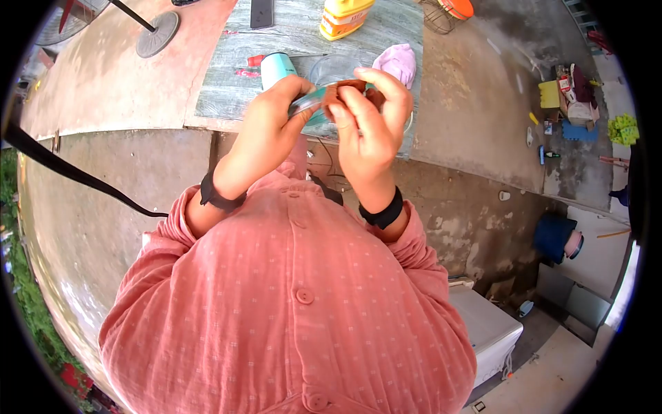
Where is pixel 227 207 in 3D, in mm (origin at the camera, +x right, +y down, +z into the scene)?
(-112, 16, 233)

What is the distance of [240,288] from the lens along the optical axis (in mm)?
153

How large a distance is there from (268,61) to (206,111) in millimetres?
242

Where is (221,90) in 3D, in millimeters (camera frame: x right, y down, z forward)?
(-300, -308, 525)

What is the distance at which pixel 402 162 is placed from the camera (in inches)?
55.02

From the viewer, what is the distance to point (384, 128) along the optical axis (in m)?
0.17

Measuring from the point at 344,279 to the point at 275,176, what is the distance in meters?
0.32

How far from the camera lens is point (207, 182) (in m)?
0.22

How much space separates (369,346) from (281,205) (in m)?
0.21

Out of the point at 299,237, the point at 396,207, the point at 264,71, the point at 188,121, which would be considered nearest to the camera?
the point at 299,237

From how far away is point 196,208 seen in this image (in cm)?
23.3

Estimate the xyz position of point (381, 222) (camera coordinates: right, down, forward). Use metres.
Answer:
(0.078, 0.038, 0.273)

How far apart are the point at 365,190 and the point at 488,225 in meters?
2.14

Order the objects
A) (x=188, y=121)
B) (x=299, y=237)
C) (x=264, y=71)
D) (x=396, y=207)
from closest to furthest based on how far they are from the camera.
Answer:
(x=299, y=237) < (x=396, y=207) < (x=264, y=71) < (x=188, y=121)

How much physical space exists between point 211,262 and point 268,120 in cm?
14.0

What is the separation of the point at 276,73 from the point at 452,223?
1639 millimetres

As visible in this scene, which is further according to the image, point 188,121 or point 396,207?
point 188,121

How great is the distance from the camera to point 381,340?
146 millimetres

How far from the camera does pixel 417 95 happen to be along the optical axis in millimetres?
608

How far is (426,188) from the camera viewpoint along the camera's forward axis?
1450 mm

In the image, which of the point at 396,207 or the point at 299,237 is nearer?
the point at 299,237

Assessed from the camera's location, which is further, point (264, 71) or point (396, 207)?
point (264, 71)

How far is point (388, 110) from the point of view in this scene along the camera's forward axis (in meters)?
0.17
